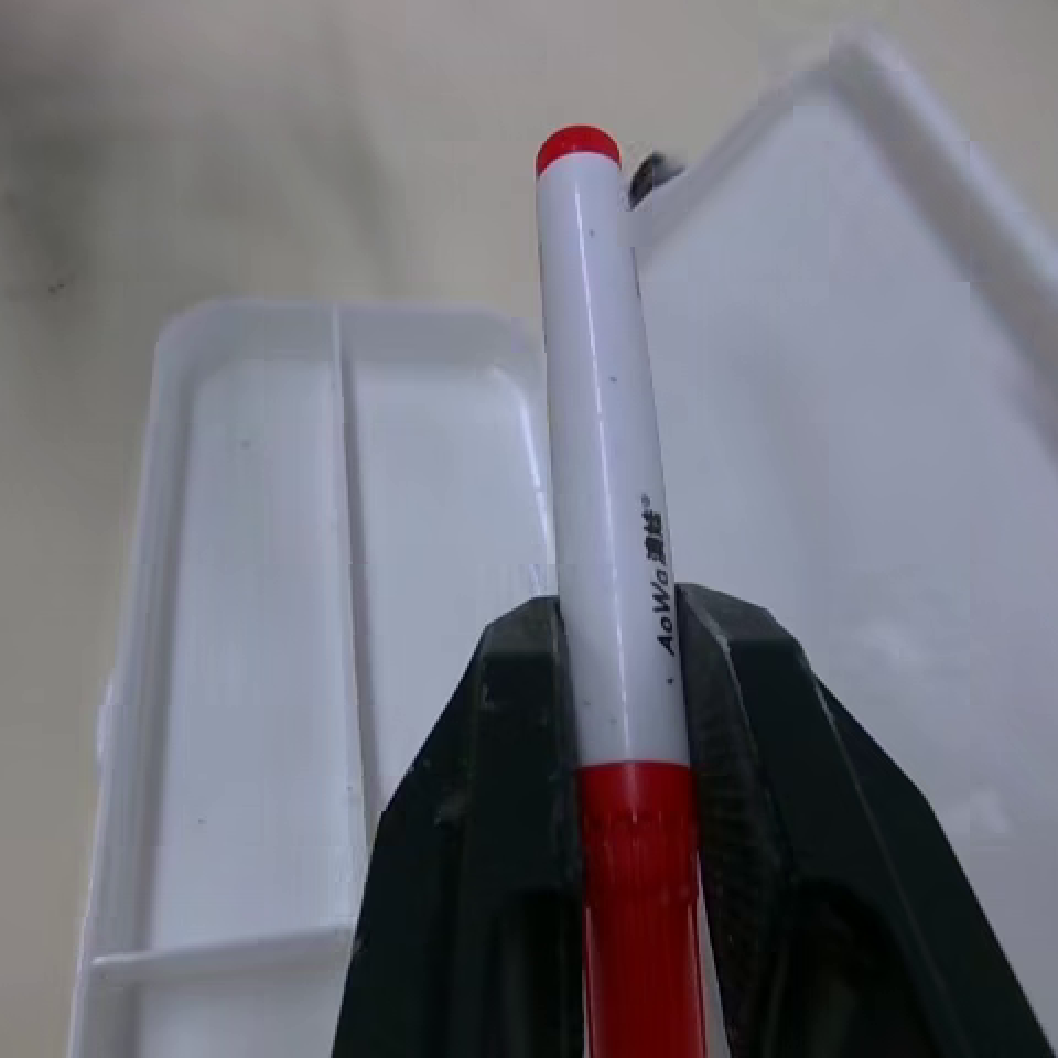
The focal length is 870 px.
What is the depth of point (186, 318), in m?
0.21
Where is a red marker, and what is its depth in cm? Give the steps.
Position in the image: (602, 441)
Endpoints: (561, 596), (673, 589)
Size in pixels = √((673 - 561)² + (596 - 589)²) = 112 px
Actual size ≈ 1.2 cm
Depth = focal length × actual size / size in pixels = 870 × 1.2 / 112 = 9.3 cm
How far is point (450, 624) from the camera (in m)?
0.18
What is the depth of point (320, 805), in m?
0.15
